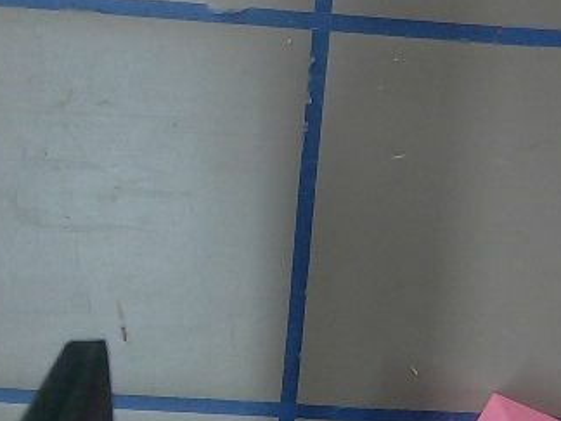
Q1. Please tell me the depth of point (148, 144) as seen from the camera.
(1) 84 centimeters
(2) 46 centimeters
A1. 2

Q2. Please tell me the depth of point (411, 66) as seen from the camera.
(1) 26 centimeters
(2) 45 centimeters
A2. 2

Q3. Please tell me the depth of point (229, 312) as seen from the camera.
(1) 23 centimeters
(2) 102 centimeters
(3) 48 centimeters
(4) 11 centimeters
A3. 3

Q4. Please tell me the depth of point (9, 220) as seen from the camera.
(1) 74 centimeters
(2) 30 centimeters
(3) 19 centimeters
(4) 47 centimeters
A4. 4

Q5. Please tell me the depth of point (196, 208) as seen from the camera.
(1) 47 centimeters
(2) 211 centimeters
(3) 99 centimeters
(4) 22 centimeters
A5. 1

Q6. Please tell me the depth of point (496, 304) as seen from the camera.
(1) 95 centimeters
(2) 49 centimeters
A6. 2

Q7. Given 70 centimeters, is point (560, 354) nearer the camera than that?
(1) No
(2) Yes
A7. 2

